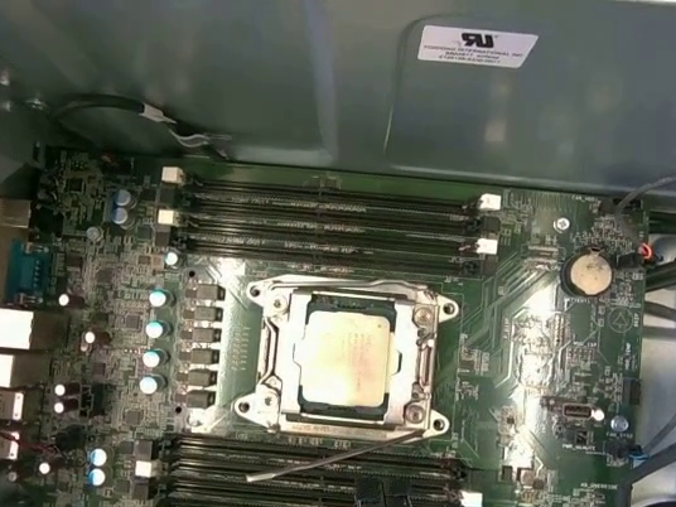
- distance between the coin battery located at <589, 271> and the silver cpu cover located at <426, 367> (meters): 0.09
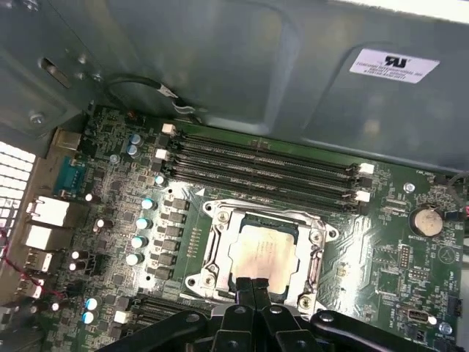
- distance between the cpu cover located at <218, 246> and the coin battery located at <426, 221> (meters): 0.15
